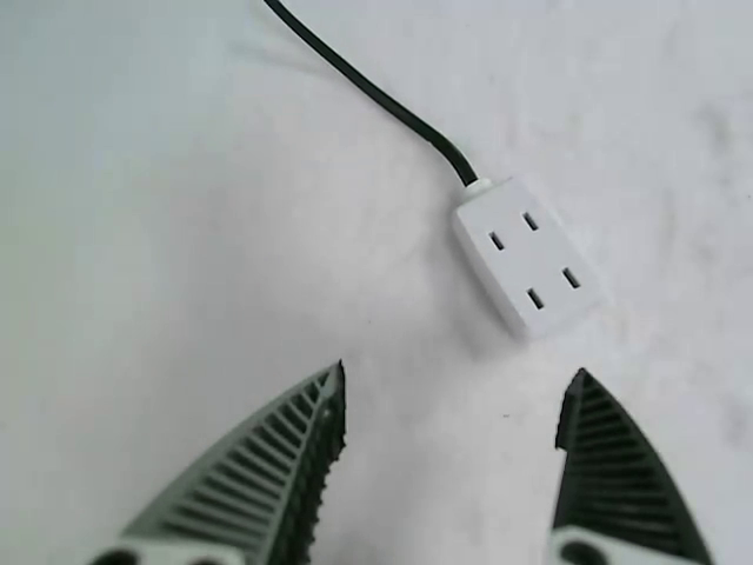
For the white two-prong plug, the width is 0.030 m.
